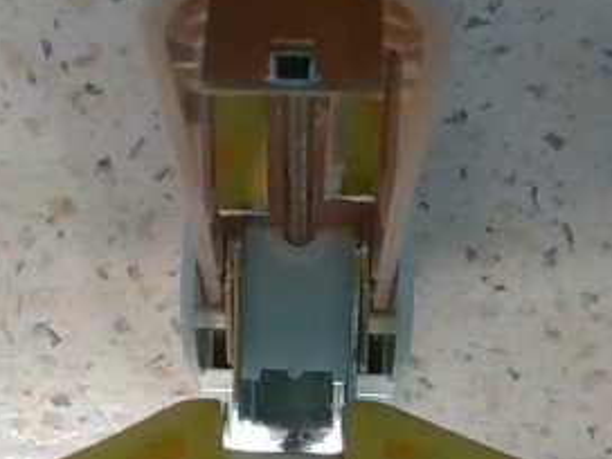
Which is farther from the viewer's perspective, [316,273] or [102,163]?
[102,163]

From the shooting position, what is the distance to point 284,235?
96 millimetres

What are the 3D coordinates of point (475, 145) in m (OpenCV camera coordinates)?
(0.024, -0.012, 0.123)

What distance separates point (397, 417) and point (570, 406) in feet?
0.179

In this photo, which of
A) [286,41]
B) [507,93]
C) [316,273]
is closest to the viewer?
[286,41]

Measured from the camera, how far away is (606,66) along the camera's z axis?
120 millimetres

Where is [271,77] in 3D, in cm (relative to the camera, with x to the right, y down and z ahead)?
(-0.3, -1.1, 6.3)

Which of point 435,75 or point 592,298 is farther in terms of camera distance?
point 592,298

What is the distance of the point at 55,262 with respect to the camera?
128mm

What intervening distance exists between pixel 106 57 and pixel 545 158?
0.063 m

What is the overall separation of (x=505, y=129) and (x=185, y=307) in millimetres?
51

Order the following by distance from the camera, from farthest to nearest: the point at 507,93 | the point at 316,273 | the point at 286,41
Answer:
the point at 507,93, the point at 316,273, the point at 286,41

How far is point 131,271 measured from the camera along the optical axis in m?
0.129

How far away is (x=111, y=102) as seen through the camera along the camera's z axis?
4.80 inches

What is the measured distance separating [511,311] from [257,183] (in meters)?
0.055

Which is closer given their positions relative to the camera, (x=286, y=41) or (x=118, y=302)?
(x=286, y=41)

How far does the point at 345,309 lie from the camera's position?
10.1cm

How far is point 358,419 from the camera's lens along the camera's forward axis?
0.088 m

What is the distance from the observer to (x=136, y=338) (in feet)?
0.431

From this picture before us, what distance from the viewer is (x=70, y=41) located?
0.392 feet

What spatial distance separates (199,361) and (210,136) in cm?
3.7

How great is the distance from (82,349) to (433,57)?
3.43 inches

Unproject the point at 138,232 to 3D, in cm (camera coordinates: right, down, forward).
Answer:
(-2.4, 0.0, 12.7)
